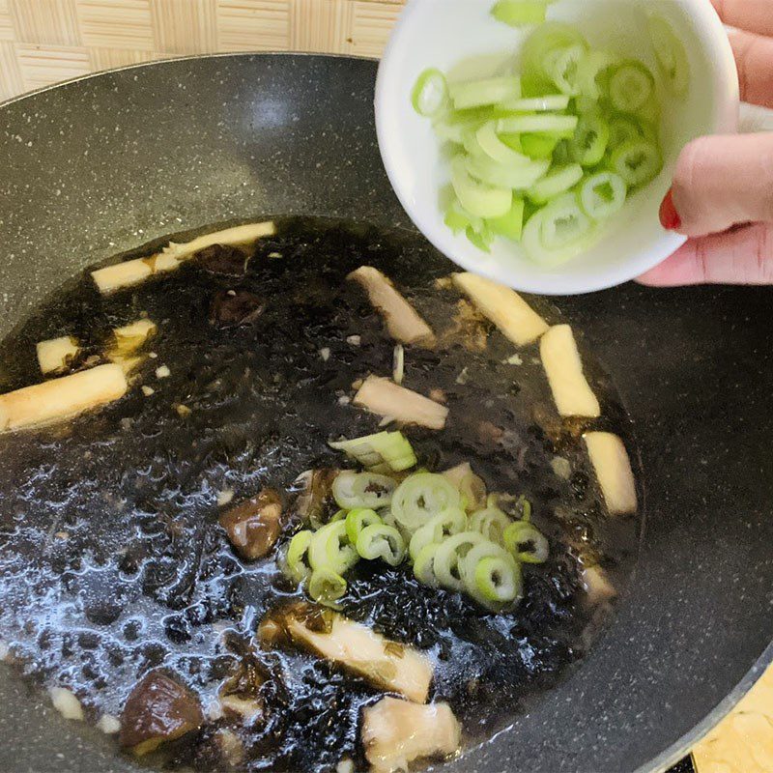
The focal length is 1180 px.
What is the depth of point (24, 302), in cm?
43.9
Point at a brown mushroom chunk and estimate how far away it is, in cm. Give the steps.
Location: (157, 713)
Edge pixels: (121, 742), (189, 690)
Size in the image = √((189 - 121)² + (742 - 690)²) = 86 px
True size ≈ 2.5 cm
Depth = focal length · true size / size in the image = 1180 · 2.5 / 86 = 34.3 cm
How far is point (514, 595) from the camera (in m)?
0.371
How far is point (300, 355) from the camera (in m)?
0.429
